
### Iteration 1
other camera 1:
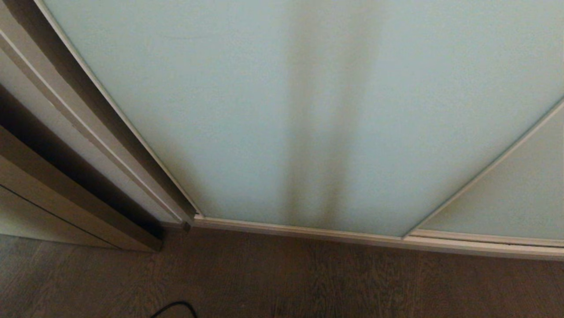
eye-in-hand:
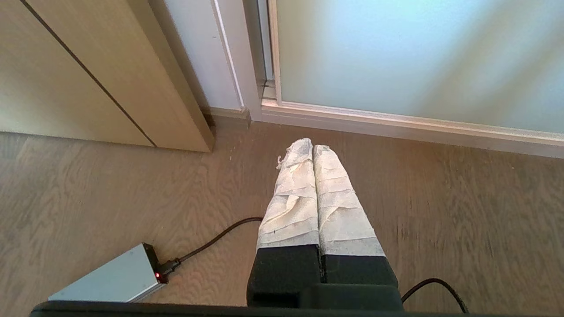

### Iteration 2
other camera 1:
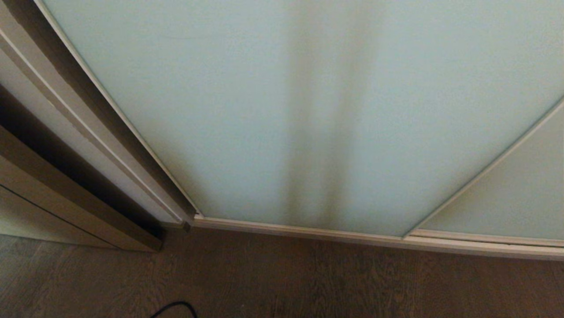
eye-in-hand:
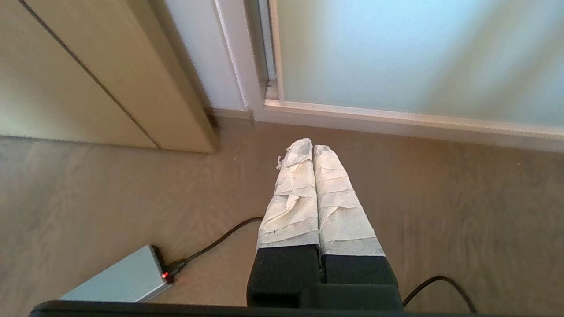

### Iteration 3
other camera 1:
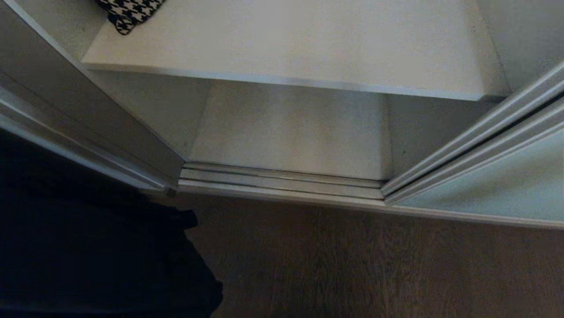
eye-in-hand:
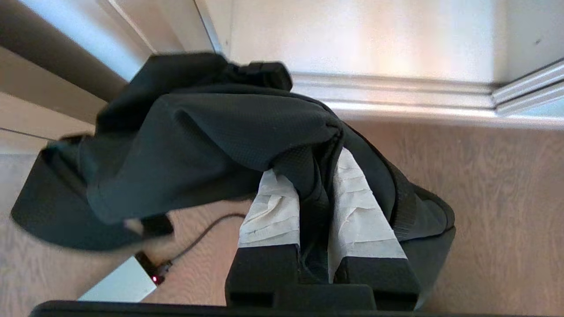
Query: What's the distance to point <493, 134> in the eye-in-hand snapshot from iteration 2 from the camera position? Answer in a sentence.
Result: Point <493, 134> in the eye-in-hand snapshot from iteration 2 sits 74.1 centimetres from the camera.
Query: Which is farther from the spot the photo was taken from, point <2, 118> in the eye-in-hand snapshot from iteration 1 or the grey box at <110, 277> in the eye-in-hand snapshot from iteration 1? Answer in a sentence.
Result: In terms of distance to the camera, between point <2, 118> in the eye-in-hand snapshot from iteration 1 and the grey box at <110, 277> in the eye-in-hand snapshot from iteration 1 the larger belongs to point <2, 118> in the eye-in-hand snapshot from iteration 1.
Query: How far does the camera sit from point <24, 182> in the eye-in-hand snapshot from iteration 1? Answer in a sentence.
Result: By my estimate, point <24, 182> in the eye-in-hand snapshot from iteration 1 is 76.6 centimetres from the camera.
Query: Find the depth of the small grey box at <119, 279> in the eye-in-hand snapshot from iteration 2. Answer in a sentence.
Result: The small grey box at <119, 279> in the eye-in-hand snapshot from iteration 2 lies at roughly 62.6 centimetres from the camera.
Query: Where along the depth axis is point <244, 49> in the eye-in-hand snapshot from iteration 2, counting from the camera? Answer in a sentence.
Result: Point <244, 49> in the eye-in-hand snapshot from iteration 2 is at a depth of 58.4 centimetres.
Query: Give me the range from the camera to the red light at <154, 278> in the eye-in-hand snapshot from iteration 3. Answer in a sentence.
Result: Along the camera's viewing axis, the red light at <154, 278> in the eye-in-hand snapshot from iteration 3 is 72.5 centimetres out.
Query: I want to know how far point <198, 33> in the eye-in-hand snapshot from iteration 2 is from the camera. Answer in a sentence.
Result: The picture puts point <198, 33> in the eye-in-hand snapshot from iteration 2 at a depth of 54.0 centimetres.
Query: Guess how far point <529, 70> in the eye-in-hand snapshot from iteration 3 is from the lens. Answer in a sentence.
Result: The estimated depth of point <529, 70> in the eye-in-hand snapshot from iteration 3 from the camera is 71.6 centimetres.
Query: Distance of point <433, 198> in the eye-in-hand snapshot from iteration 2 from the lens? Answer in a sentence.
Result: Relative to the camera, point <433, 198> in the eye-in-hand snapshot from iteration 2 sits at a depth of 72.6 centimetres.
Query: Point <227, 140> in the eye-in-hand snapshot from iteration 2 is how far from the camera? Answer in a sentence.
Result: By my estimate, point <227, 140> in the eye-in-hand snapshot from iteration 2 is 81.6 centimetres from the camera.
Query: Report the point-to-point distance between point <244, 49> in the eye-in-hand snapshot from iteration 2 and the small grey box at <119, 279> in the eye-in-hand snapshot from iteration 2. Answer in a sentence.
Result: The Euclidean distance from point <244, 49> in the eye-in-hand snapshot from iteration 2 to the small grey box at <119, 279> in the eye-in-hand snapshot from iteration 2 measures 56.6 centimetres.
